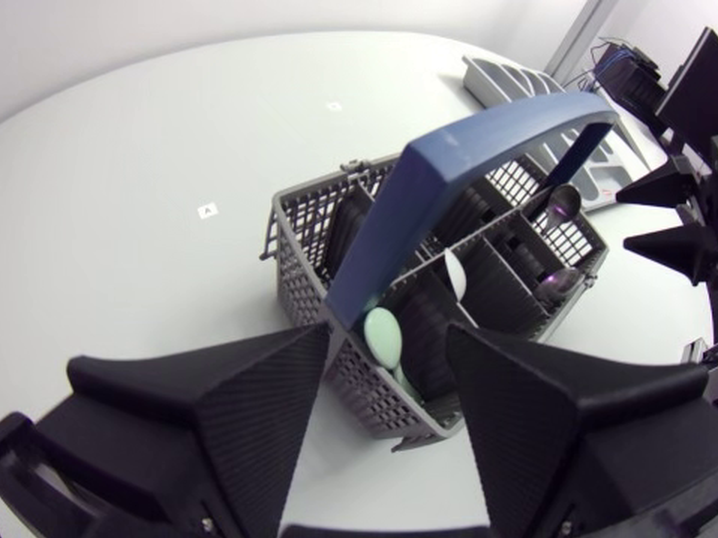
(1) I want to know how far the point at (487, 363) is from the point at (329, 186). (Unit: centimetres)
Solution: 15.4 cm
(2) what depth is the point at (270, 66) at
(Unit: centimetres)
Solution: 44.5 cm
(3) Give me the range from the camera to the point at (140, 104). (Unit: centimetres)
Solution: 34.9 cm
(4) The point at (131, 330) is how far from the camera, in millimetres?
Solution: 227 mm
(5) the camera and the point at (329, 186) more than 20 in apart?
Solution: nope
